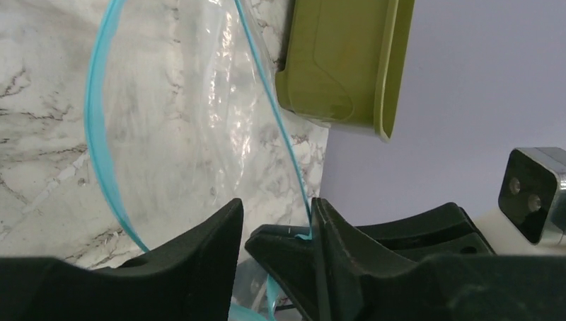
how far between the surface at [137, 235] and the surface at [40, 111]
No need to be exact. -> They're about 13 centimetres apart.
Need the farther of the surface at [136, 110] and the surface at [62, 188] from the camera. -> Probably the surface at [136, 110].
what depth is the surface at [40, 111] at
No need to be exact. -> It's 20 centimetres away.
Is the camera more than 7 centimetres away from the surface at [535, 246]? -> Yes.
What depth would a depth sensor at the camera report for the surface at [137, 235]? No need to be exact. -> Around 28 centimetres.
The surface at [32, 134] or the surface at [127, 171], which one's closer? -> That would be the surface at [32, 134].
